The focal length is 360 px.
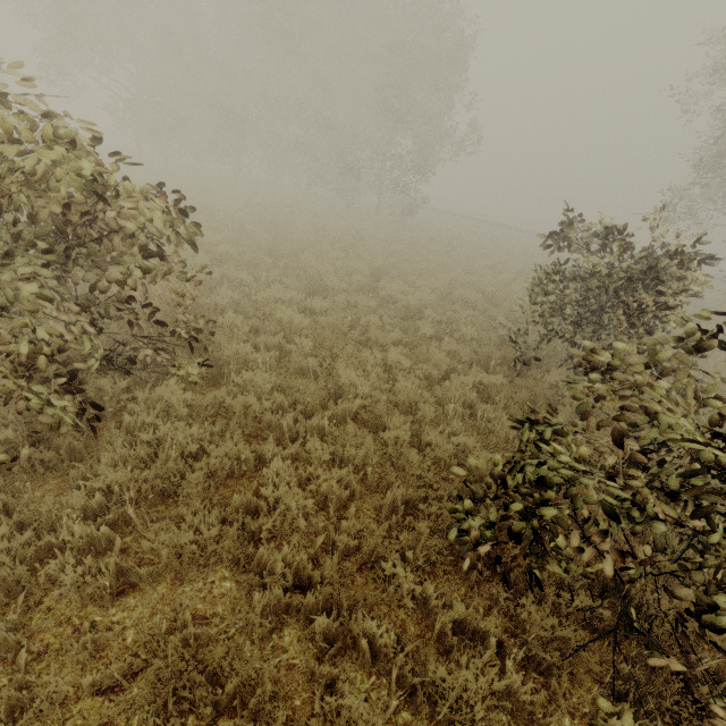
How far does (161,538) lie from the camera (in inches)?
115

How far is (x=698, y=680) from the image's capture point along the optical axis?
123 inches

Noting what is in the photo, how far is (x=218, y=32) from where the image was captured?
24.9 metres

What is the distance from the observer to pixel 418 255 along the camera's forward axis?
15.6m

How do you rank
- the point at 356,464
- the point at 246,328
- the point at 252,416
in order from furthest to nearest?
the point at 246,328, the point at 252,416, the point at 356,464

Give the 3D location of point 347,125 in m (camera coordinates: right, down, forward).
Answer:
(-1.01, -15.69, 23.97)

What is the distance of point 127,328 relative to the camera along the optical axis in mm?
6223

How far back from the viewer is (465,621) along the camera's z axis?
329cm

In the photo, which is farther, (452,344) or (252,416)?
(452,344)

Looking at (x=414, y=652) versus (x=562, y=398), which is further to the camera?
(x=562, y=398)

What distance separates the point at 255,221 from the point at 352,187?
902 cm

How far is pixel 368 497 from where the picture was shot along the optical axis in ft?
14.7

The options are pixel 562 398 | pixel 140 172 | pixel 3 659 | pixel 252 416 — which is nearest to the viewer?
pixel 3 659

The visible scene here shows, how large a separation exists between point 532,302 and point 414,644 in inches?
233

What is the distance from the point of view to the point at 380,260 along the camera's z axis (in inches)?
552

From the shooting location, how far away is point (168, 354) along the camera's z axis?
579 cm

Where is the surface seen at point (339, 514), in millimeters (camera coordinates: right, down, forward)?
(-268, 1744, 4180)

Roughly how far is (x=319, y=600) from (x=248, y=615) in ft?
1.94

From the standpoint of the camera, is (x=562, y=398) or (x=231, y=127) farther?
(x=231, y=127)

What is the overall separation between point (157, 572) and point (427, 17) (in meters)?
28.7

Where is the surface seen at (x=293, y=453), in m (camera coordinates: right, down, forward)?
(-0.90, 1.16, 4.67)

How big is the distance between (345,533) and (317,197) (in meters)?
27.7

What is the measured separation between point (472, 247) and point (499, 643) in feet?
62.7
